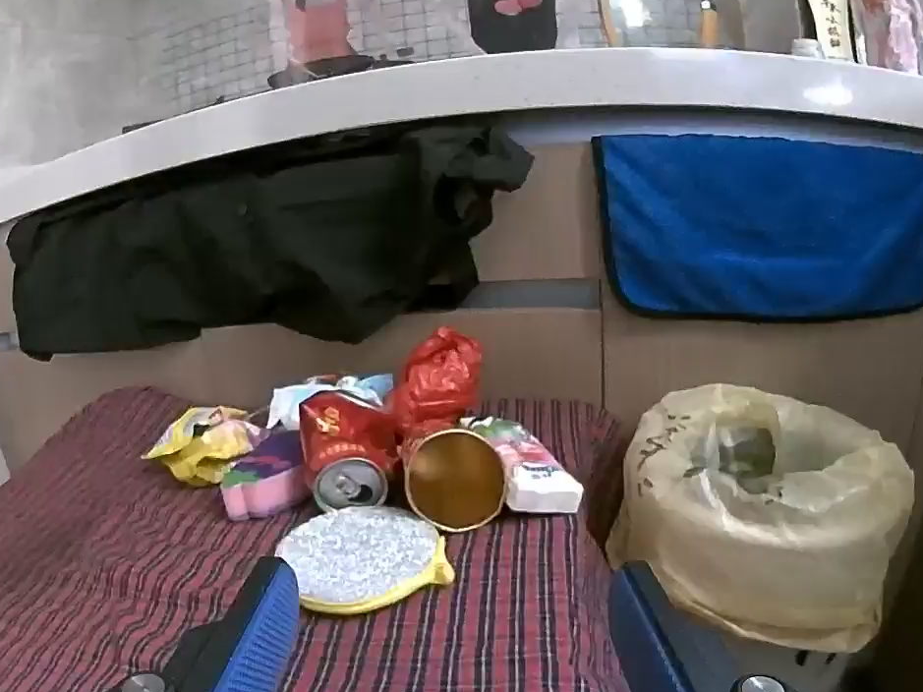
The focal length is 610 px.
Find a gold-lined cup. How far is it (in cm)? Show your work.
Position in the image: (453, 478)
Endpoints: (446, 427), (461, 531)
Apparent size = √((461 − 446)² + (531 − 427)²) = 105 px
Actual size ≈ 7.2 cm
Distance = focal length × actual size / apparent size = 610 × 7.2 / 105 = 41.8 cm
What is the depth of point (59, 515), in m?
0.463
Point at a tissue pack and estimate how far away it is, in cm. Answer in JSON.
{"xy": [541, 478], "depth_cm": 40.9}
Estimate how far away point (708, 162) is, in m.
0.468
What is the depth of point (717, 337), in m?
0.536
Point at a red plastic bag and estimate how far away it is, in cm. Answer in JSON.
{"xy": [438, 374], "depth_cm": 50.9}
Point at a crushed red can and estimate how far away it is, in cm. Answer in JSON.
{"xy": [347, 454], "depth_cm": 40.8}
